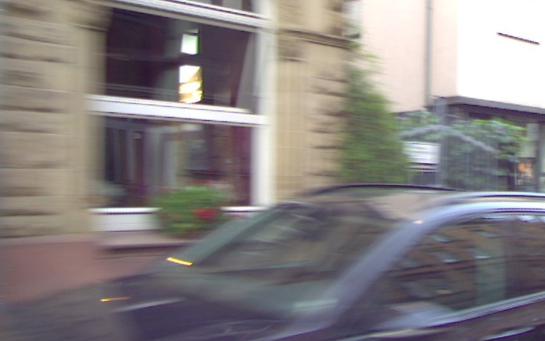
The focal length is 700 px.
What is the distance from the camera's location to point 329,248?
4369 mm

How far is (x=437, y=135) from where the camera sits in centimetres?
1011

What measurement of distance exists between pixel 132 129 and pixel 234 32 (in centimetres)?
355

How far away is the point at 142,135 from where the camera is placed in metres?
9.73

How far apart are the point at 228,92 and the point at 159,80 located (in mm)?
2767

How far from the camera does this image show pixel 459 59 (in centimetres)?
1581

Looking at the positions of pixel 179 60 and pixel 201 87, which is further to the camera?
pixel 179 60

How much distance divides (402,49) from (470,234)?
1438 centimetres

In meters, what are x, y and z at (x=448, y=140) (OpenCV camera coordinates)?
(2.48, -0.40, 9.62)

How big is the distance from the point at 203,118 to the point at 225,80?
75 cm

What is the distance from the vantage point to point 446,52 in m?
16.1

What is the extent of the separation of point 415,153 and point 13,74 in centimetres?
442

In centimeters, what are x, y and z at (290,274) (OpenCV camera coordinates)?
(12, 62, 427)

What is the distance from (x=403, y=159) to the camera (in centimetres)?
730

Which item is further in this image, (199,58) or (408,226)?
(199,58)

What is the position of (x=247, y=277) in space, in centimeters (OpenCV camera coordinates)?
(-13, 58, 397)

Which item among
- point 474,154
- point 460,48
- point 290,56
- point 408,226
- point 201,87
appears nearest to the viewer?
point 408,226

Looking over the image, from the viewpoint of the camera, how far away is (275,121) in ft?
23.3

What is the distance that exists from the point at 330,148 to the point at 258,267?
3375mm

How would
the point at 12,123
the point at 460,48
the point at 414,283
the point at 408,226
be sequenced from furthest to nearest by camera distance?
the point at 460,48, the point at 12,123, the point at 414,283, the point at 408,226

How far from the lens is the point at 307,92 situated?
23.3ft

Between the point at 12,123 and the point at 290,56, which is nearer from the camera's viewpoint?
the point at 12,123

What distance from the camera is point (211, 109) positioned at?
6869 millimetres
